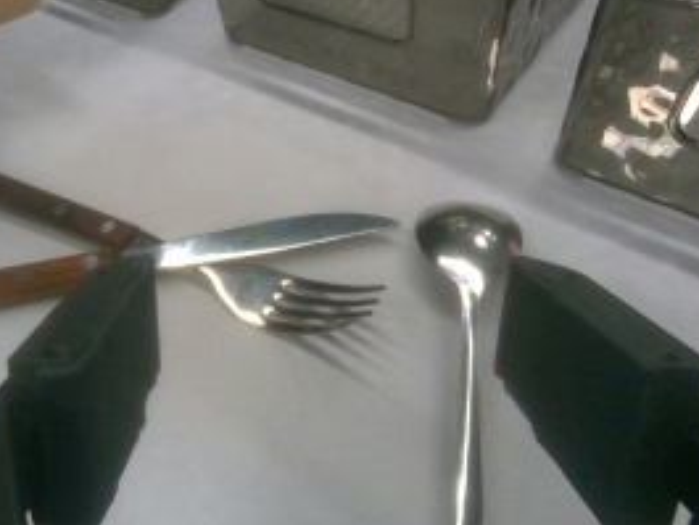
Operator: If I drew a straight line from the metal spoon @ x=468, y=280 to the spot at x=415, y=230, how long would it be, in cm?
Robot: 2.8 centimeters
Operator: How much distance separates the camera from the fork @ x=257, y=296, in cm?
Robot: 20.7 centimeters
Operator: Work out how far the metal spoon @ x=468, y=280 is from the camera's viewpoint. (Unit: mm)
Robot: 210 millimeters
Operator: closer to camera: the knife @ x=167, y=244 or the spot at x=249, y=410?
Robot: the spot at x=249, y=410
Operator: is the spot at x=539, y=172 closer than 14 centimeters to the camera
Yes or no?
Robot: no
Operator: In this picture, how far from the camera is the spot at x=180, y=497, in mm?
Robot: 170 millimeters
